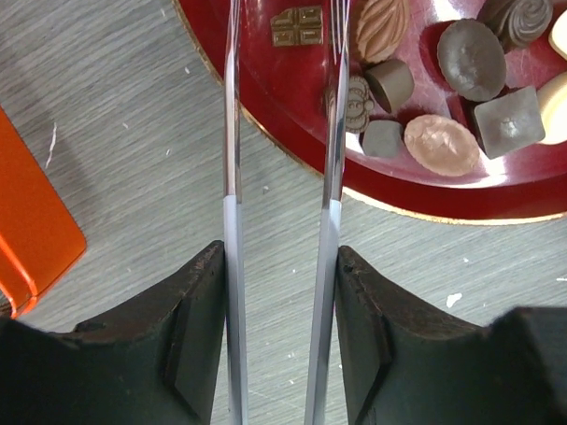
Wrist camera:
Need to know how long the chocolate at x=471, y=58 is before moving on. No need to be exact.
around 4 centimeters
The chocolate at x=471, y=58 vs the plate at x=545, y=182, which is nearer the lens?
the chocolate
